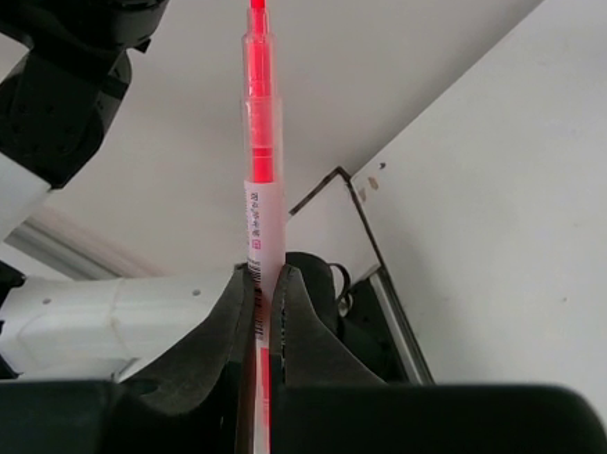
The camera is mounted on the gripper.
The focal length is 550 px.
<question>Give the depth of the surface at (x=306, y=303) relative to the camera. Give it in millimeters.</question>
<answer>approx. 115 millimeters</answer>
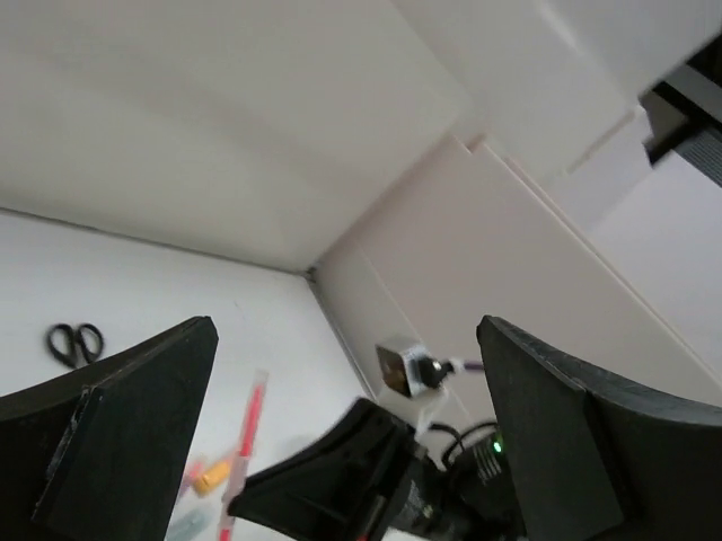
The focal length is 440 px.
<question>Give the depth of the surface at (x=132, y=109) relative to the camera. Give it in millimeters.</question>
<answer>approx. 588 millimeters</answer>
